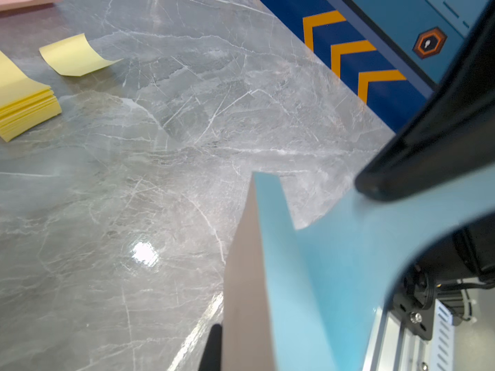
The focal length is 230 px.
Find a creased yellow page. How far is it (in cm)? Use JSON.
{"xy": [68, 55], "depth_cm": 24.9}
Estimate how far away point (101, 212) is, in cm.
20.8
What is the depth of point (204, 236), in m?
0.237
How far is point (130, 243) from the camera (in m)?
0.208
